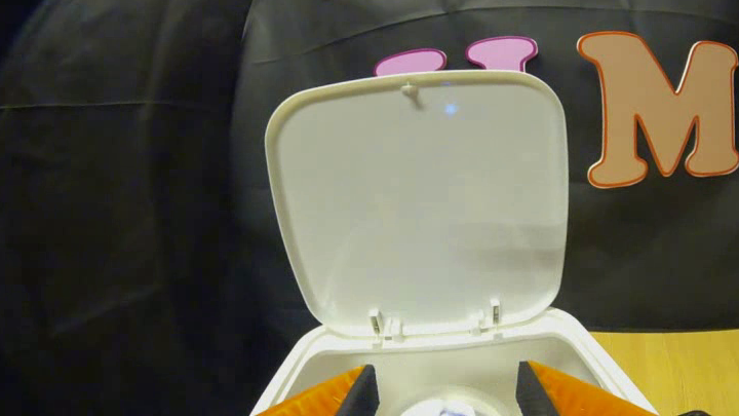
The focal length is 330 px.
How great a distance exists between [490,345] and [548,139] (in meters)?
0.180

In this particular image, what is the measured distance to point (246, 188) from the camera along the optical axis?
2.572 feet

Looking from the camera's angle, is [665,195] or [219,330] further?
[219,330]

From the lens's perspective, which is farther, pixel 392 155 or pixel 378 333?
pixel 378 333

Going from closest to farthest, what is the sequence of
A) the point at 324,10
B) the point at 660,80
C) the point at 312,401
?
the point at 312,401
the point at 660,80
the point at 324,10

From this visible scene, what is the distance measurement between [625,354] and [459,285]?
0.443 m

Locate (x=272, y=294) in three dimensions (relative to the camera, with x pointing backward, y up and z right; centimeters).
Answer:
(-83.0, -25.7, -27.3)

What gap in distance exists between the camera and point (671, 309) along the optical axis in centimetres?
40.4

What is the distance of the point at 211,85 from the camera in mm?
657

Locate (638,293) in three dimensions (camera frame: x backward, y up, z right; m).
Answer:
(-0.443, -0.191, 0.505)

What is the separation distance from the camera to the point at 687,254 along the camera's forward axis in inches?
14.70

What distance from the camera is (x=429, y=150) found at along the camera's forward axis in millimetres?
198

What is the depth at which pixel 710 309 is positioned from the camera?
34.5 centimetres

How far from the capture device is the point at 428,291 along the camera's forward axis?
227mm

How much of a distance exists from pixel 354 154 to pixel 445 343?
17.0cm

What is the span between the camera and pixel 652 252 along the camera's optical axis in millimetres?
416

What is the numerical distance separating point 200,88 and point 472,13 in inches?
23.57

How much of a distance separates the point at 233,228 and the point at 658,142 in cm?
92.1

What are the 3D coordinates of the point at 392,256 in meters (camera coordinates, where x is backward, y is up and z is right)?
(-0.224, -0.038, 0.015)

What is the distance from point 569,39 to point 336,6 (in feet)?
1.717

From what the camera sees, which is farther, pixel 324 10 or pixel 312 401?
pixel 324 10

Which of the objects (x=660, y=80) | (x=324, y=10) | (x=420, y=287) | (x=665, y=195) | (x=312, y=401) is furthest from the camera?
(x=324, y=10)

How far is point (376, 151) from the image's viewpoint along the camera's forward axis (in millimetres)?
203
